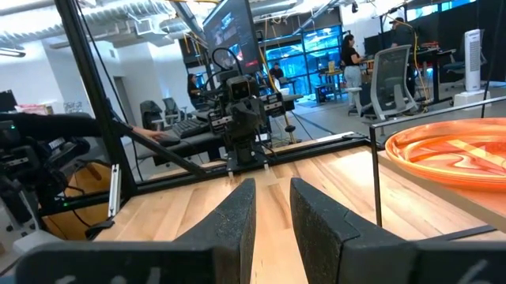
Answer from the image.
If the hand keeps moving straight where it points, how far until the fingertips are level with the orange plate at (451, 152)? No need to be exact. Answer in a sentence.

Along the tool axis, the orange plate at (451, 152) sits beyond the tool tip by 14 centimeters.

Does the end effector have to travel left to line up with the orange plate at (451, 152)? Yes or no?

no

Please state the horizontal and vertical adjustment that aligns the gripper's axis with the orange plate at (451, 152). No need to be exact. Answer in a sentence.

The sideways and vertical offset from the gripper's axis to the orange plate at (451, 152) is 19 centimeters right and 4 centimeters down.

